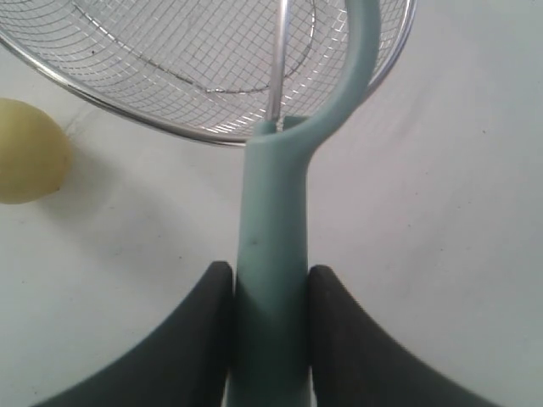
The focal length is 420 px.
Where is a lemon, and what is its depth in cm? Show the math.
Position in the image: (35, 146)
Opposite edges: (36, 108), (36, 198)
Size in pixels = 198 - 108 = 90 px
Physical size ≈ 5.1 cm
Depth = focal length × physical size / size in pixels = 420 × 5.1 / 90 = 23.8 cm
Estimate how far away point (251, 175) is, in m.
0.12
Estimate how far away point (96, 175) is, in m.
0.27
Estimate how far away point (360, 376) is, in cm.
6.7
